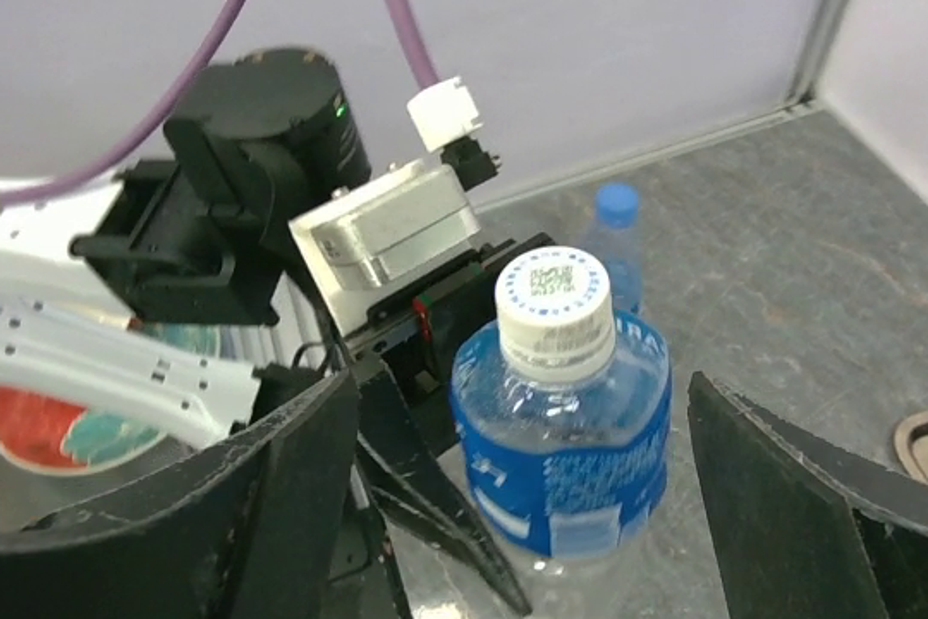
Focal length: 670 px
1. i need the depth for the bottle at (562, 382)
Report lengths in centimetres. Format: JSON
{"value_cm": 17.9}
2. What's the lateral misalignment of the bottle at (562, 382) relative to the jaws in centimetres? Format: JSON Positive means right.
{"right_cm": 1.0}
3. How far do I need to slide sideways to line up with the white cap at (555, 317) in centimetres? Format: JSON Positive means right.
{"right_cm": 0.8}
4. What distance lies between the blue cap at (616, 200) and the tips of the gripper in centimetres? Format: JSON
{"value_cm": 37.9}
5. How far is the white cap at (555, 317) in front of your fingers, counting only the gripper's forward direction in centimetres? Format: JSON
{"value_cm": 2.3}
